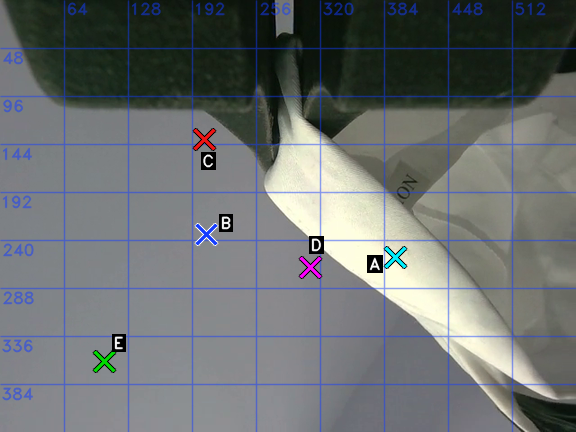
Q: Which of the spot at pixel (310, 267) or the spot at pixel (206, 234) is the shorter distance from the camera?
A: the spot at pixel (206, 234)
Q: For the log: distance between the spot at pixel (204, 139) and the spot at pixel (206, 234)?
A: 14.4 centimeters
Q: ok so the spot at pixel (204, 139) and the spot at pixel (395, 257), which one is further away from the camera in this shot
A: the spot at pixel (204, 139)
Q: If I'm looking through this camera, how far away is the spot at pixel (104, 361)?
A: 48.4 centimeters
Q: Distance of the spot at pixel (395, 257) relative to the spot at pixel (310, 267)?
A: 56.2 centimeters
